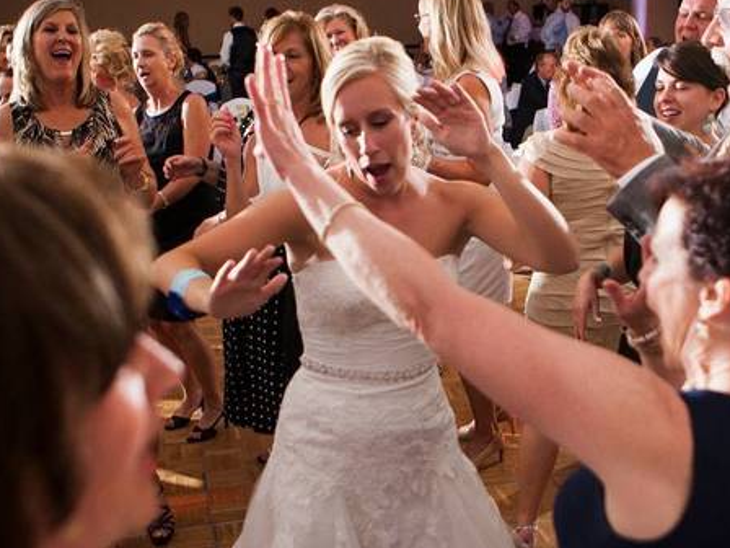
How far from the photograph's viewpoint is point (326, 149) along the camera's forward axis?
3472 mm

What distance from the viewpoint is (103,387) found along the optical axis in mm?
635

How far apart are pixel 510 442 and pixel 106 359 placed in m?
3.21

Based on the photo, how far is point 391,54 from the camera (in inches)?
83.8

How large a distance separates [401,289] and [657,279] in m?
0.31

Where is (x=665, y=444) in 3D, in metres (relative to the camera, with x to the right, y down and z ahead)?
(0.30, 0.17, 0.94)

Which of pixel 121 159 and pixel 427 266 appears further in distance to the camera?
pixel 121 159

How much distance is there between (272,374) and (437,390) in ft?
3.92

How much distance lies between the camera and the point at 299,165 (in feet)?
4.50

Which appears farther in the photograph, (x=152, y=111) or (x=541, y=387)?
(x=152, y=111)

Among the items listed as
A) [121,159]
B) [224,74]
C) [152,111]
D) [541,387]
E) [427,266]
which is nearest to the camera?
[541,387]

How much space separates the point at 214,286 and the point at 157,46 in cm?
260

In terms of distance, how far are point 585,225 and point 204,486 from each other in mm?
1597

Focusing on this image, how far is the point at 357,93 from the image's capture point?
2.06 meters

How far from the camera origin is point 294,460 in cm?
206

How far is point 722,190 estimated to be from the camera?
3.56ft

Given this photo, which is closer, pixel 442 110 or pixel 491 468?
pixel 442 110

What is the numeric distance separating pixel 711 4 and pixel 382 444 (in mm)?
3175

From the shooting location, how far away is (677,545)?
94 cm

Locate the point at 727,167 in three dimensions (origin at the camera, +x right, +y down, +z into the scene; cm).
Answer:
(42, -12, 111)

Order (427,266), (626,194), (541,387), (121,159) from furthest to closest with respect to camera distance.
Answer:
(121,159) → (626,194) → (427,266) → (541,387)

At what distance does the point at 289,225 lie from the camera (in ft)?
6.80

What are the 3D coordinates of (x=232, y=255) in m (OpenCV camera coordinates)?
(-0.27, -0.04, 2.04)
